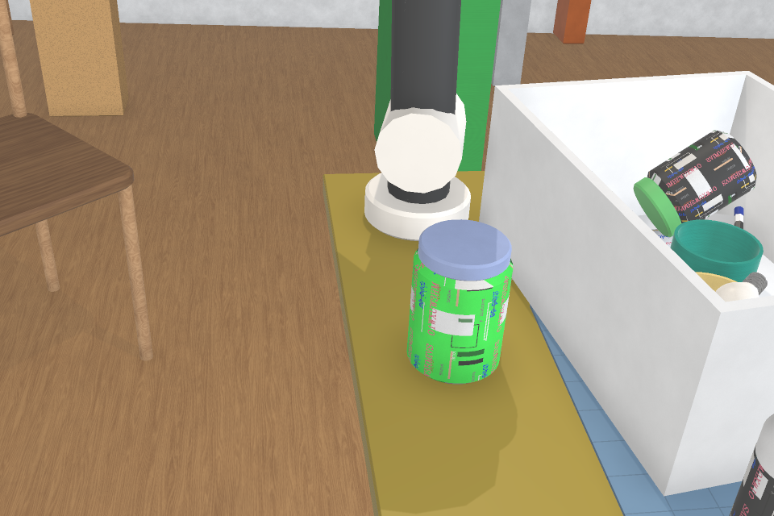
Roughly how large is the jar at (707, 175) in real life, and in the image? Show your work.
Physical size ~ 10.6 cm
Opposite edges: (646, 214), (745, 152)
Size in the image = sqrt((745 - 646)**2 + (214 - 152)**2) = 117 px
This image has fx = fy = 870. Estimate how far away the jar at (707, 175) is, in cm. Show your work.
Distance from the camera = focal length * physical size / size in the image = 870 * 10.6 / 117 = 78.8 cm
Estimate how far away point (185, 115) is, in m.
3.06
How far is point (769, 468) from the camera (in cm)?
53.8
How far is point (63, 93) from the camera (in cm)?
296.0
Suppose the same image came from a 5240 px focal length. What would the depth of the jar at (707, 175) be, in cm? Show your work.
Distance from the camera = focal length * physical size / size in the image = 5240 * 10.6 / 117 = 474.7 cm
